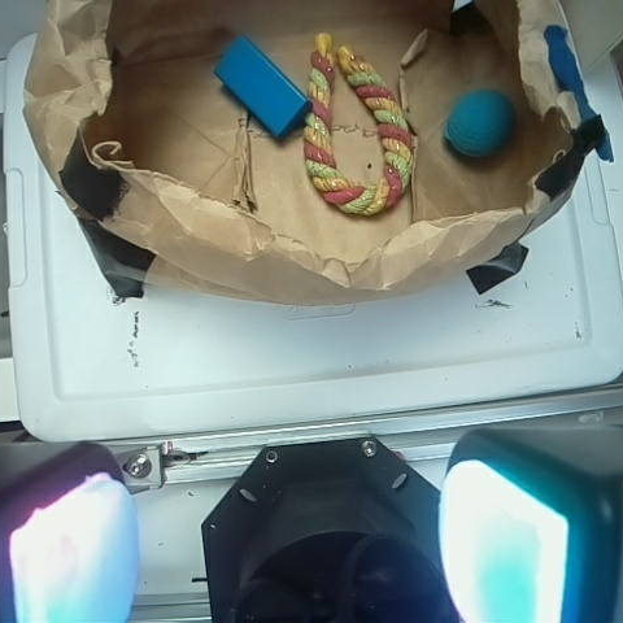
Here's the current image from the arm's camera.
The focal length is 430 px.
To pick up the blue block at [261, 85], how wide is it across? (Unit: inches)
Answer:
1 in or so.
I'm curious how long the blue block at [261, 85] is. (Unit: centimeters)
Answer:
around 6 cm
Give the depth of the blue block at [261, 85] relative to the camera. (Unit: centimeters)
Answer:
Its depth is about 26 cm.
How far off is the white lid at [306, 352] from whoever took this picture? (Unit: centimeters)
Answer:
The white lid at [306, 352] sits about 27 cm away.
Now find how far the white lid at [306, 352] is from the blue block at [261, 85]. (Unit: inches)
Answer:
I'd say 7 in.
